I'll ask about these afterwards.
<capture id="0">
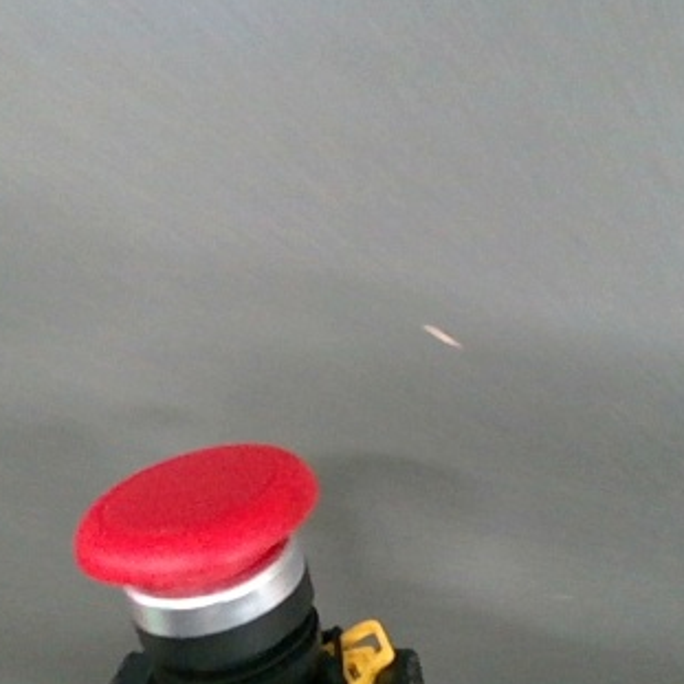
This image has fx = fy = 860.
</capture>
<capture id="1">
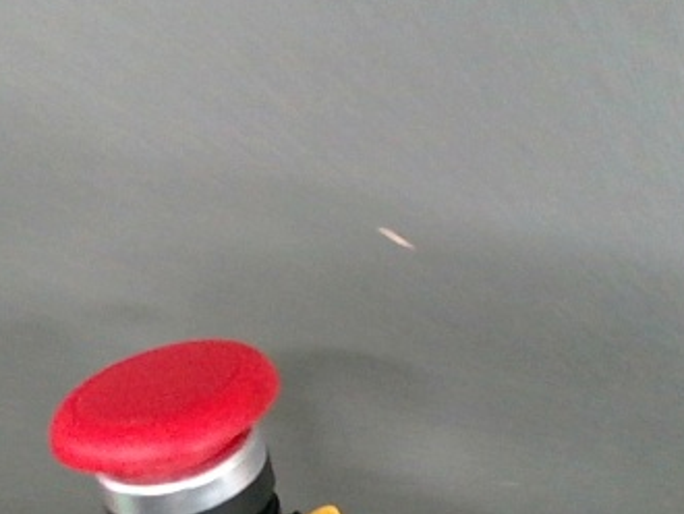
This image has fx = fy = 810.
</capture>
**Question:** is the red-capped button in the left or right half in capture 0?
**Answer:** left

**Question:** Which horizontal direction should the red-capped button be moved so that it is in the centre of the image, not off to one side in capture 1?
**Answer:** right

